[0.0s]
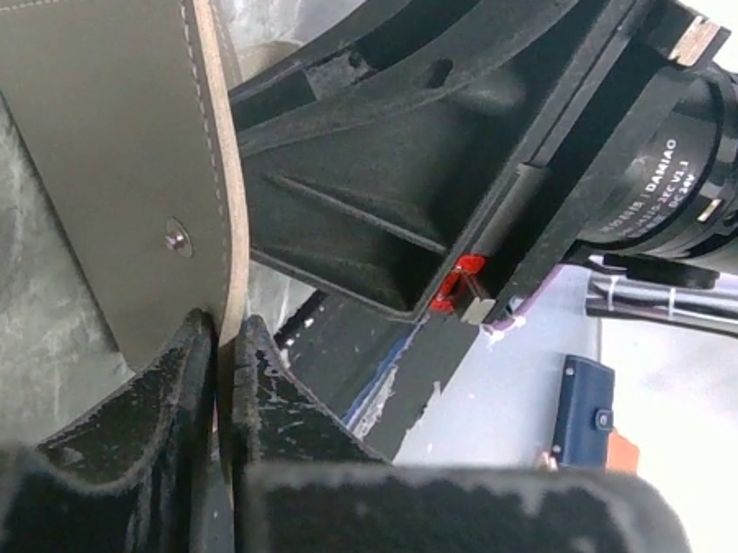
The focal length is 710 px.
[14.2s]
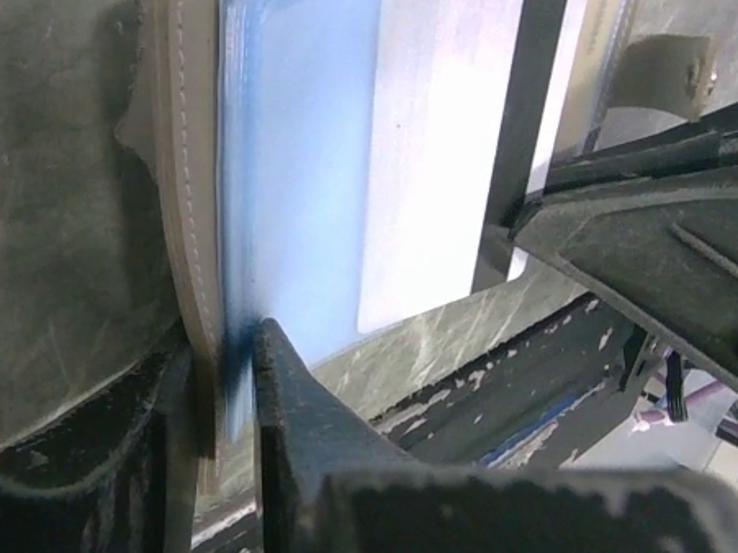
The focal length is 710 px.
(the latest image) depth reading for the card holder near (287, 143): 13 centimeters
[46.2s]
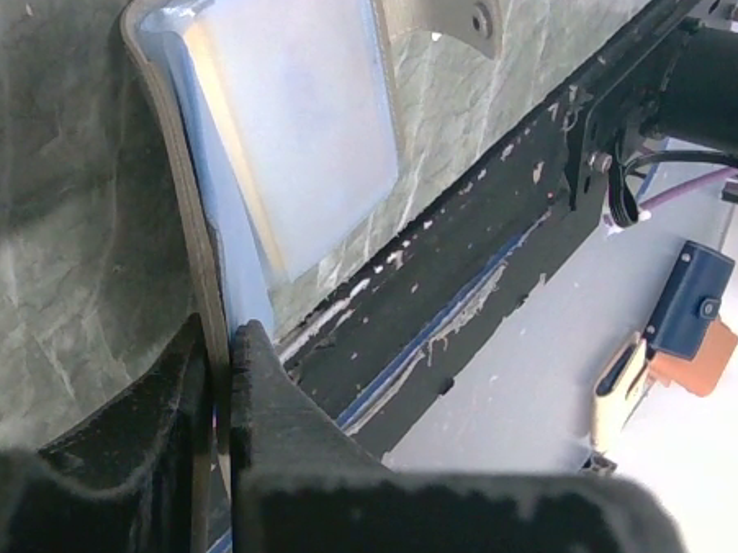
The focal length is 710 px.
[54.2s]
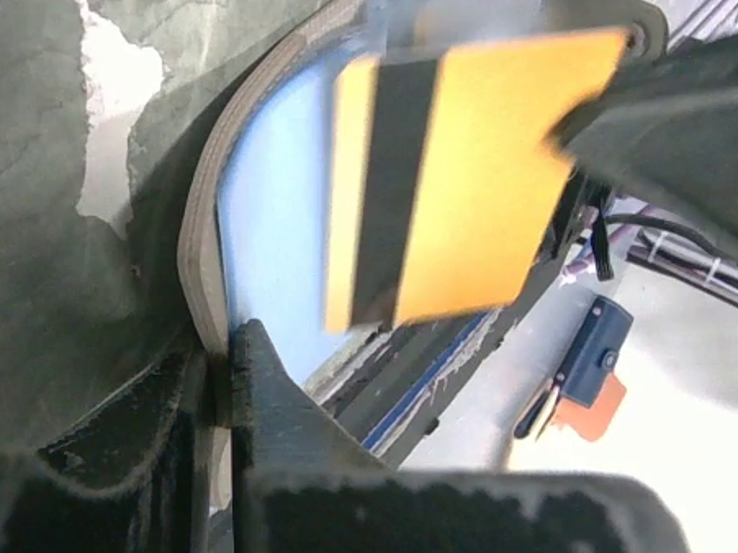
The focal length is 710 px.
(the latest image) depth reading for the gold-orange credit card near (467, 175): 16 centimeters
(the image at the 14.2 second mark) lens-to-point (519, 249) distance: 20 centimeters
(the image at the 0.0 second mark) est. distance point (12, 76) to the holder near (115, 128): 3 centimeters
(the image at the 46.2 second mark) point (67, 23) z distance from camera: 14 centimeters
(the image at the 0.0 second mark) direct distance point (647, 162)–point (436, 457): 28 centimeters
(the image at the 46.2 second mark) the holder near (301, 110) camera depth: 19 centimeters
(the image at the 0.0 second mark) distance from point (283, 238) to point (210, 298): 4 centimeters
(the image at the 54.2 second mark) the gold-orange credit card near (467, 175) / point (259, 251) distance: 5 centimeters
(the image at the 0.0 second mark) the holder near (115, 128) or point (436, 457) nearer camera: The holder near (115, 128)
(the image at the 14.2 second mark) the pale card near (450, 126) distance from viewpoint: 16 centimeters
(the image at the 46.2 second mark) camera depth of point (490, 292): 37 centimeters
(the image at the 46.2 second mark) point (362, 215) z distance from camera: 24 centimeters
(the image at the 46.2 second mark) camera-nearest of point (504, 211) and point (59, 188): Point (59, 188)
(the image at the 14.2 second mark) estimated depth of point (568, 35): 17 centimeters
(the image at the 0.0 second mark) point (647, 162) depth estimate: 19 centimeters
